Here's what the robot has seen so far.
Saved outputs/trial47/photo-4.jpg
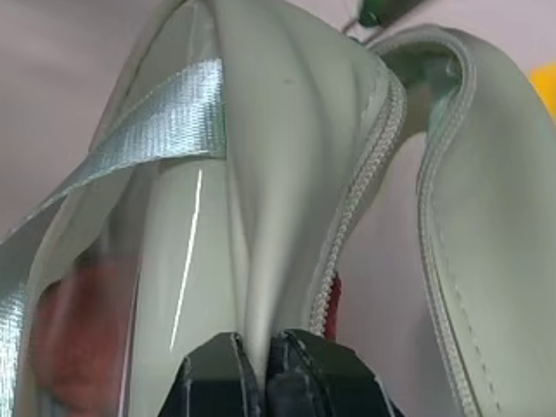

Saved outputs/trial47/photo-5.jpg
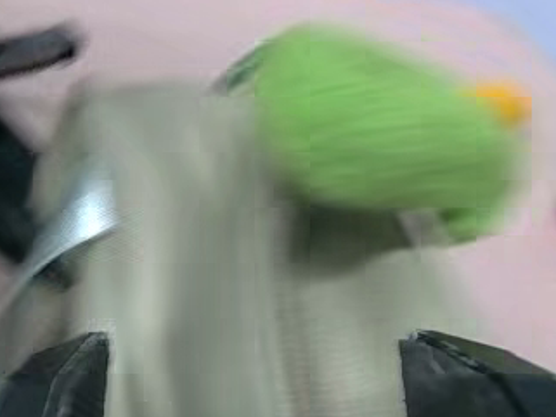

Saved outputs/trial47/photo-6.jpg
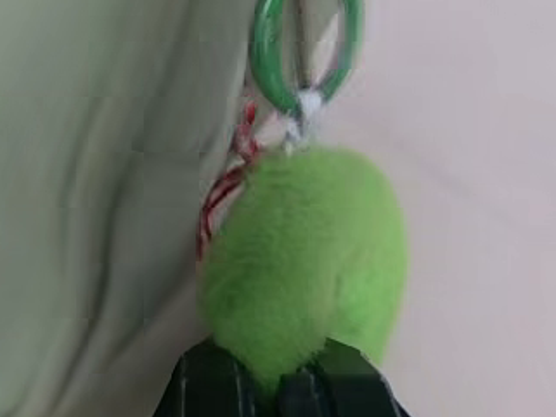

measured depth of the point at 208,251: 8.9 centimetres
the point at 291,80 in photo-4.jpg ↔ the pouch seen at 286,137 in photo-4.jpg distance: 1.3 centimetres
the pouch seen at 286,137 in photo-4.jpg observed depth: 11.2 centimetres
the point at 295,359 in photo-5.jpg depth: 12.8 centimetres
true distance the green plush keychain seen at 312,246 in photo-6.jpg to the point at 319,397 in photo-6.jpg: 2.0 centimetres
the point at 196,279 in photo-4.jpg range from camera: 10.3 centimetres
